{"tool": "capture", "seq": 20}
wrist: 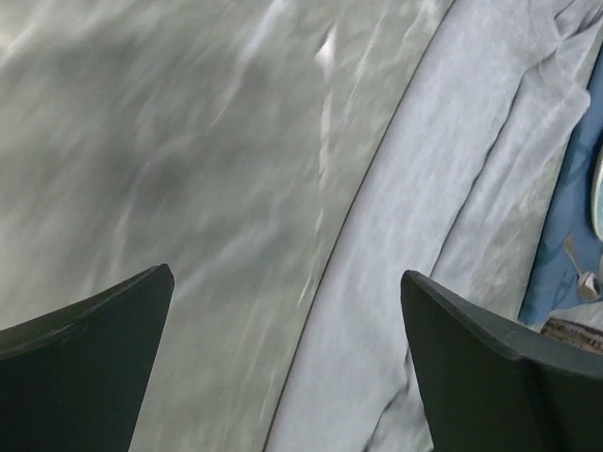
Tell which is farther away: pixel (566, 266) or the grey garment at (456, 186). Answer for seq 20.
Pixel (566, 266)
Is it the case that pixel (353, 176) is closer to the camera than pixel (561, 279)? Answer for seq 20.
Yes
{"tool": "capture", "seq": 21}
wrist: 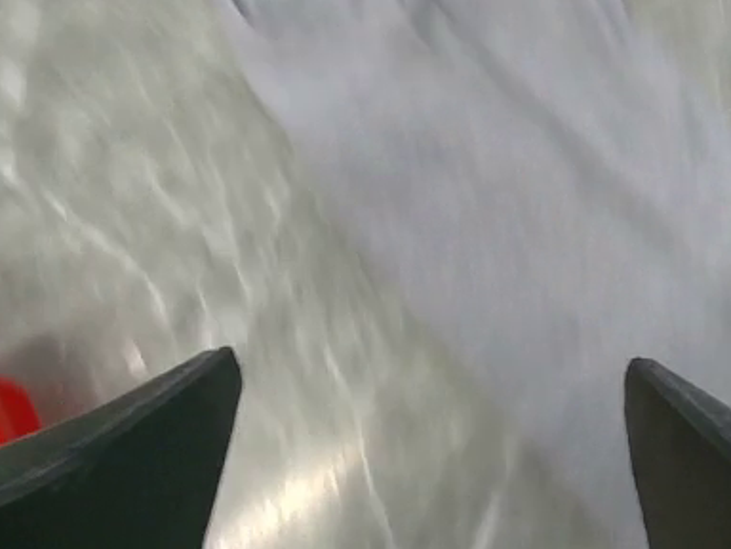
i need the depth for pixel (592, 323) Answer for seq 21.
Approximately 0.336 metres
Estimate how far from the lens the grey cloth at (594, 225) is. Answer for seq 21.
Approximately 0.348 metres
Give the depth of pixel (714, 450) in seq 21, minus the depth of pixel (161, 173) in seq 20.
-0.121 metres
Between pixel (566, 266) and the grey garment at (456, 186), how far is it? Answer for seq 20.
Approximately 0.243 metres
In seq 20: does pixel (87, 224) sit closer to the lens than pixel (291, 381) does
Yes
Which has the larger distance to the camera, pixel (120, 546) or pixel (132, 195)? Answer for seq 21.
Pixel (132, 195)
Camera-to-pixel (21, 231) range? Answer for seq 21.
Approximately 0.369 metres
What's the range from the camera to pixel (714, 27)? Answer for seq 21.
Approximately 0.371 metres
